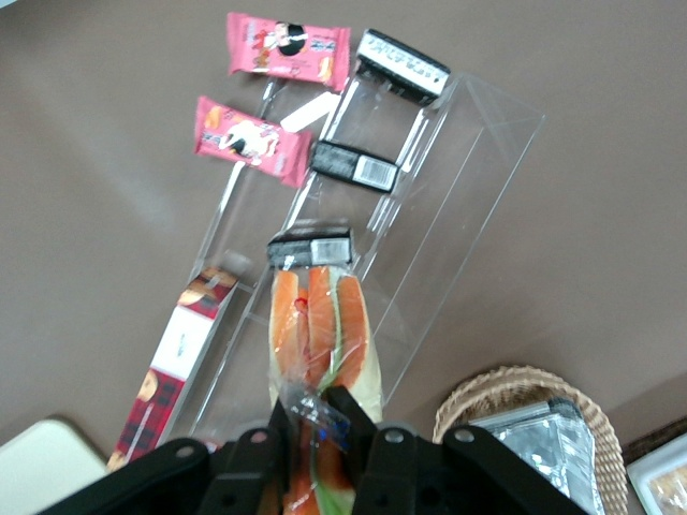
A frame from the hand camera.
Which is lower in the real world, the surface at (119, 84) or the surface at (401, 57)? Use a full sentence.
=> Of the surface at (119, 84) and the surface at (401, 57), the surface at (119, 84) is lower.
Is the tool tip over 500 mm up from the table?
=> no
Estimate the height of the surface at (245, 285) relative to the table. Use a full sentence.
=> Relative to the table, the height of the surface at (245, 285) is 0 mm.
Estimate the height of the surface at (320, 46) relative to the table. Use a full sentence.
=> Measured up from the table, the surface at (320, 46) is at 67 mm.
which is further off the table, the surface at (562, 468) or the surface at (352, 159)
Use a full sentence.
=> The one that's higher is the surface at (352, 159).
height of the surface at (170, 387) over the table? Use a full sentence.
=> The surface at (170, 387) is 112 mm above the table.
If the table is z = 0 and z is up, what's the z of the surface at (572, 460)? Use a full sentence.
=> The surface at (572, 460) is 98 mm above the table.
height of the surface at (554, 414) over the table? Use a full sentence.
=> The surface at (554, 414) is 81 mm above the table.
